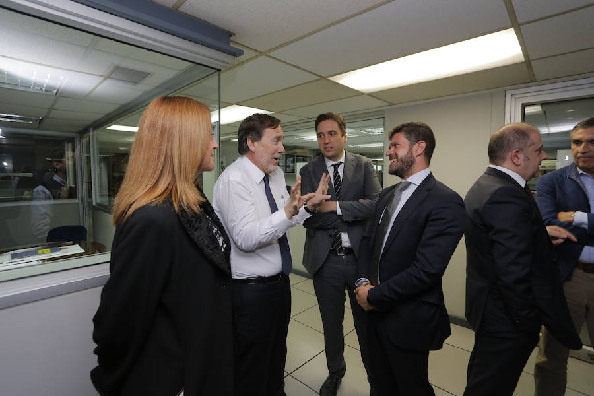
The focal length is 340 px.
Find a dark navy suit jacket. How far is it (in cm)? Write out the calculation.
Position in the image: (415, 264)
Edges: (404, 348), (429, 173)
Size in pixels = sqrt((429 - 404)^2 + (348 - 173)^2) = 177 px
Physical size: about 74.3 cm
Depth = focal length * physical size / size in pixels = 340 * 74.3 / 177 = 142.7 cm
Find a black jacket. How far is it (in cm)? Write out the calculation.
Position in the image: (512, 261)
Edges: (482, 175), (571, 348)
Size in pixels = sqrt((571 - 482)^2 + (348 - 175)^2) = 195 px
Physical size: about 81.9 cm
Depth = focal length * physical size / size in pixels = 340 * 81.9 / 195 = 142.8 cm
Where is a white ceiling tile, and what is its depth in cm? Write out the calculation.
Position in the image: (459, 84)
Edges: (373, 95), (528, 72)
Size in pixels = sqrt((528 - 373)^2 + (95 - 72)^2) = 157 px
Physical size: about 112.3 cm
Depth = focal length * physical size / size in pixels = 340 * 112.3 / 157 = 243.2 cm
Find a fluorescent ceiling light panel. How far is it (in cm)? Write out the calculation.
Position in the image: (437, 63)
Edges: (330, 79), (519, 45)
Size in pixels = sqrt((519 - 330)^2 + (79 - 45)^2) = 192 px
Physical size: about 120.0 cm
Depth = focal length * physical size / size in pixels = 340 * 120.0 / 192 = 212.5 cm
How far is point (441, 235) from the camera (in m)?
1.390
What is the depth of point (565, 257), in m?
1.799
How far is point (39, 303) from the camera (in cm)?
149.6
